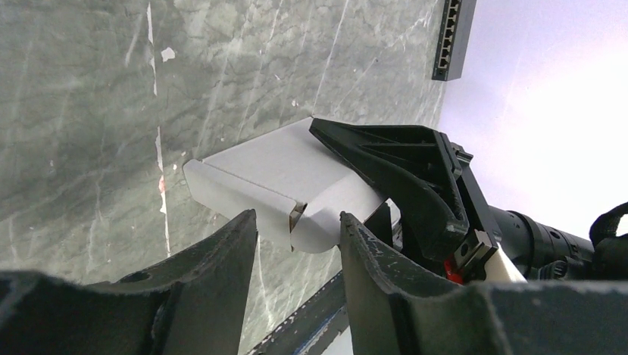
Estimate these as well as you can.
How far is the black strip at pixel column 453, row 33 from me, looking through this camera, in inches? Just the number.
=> 20
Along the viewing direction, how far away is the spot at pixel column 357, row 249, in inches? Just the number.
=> 4
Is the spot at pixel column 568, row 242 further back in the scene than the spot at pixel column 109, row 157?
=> yes
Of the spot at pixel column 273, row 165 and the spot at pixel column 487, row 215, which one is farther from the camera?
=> spot at pixel column 273, row 165
